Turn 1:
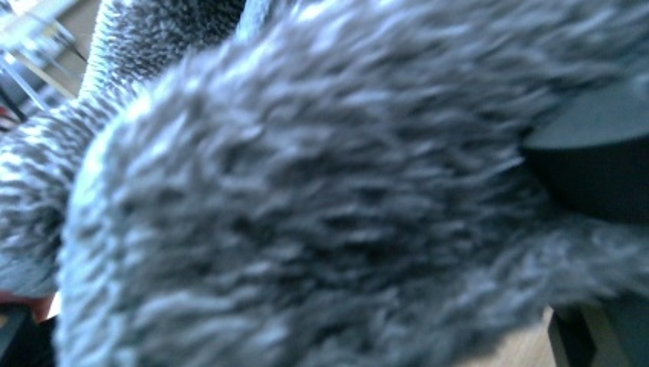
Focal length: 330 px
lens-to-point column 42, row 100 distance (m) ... 1.44
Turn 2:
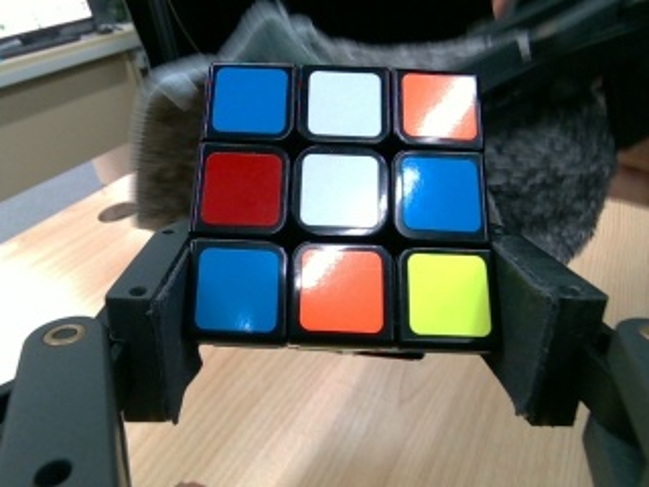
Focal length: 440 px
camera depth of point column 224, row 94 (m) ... 0.10
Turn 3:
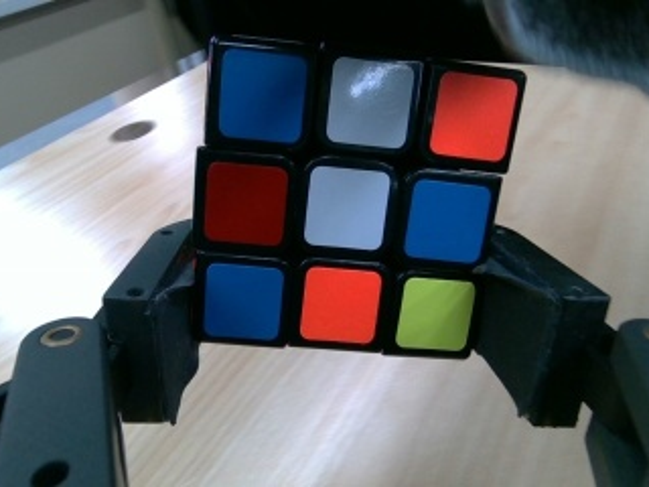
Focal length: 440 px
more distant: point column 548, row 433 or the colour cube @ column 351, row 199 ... point column 548, row 433
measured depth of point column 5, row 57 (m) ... 1.29
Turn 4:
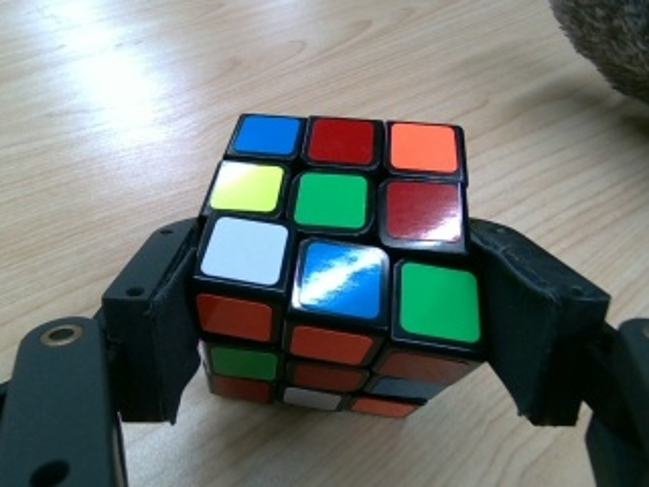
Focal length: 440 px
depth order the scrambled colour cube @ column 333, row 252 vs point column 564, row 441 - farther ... point column 564, row 441
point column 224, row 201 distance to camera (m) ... 0.09
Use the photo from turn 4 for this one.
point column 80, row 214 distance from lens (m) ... 0.16
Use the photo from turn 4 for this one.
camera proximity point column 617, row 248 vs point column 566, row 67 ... point column 617, row 248
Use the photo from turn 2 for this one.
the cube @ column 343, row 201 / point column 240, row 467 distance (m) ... 0.19
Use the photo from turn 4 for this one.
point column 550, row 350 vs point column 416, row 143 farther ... point column 416, row 143
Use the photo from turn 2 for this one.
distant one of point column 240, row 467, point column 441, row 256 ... point column 240, row 467
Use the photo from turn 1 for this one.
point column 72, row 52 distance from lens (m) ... 1.23
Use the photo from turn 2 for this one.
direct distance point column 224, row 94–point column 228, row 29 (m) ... 1.50
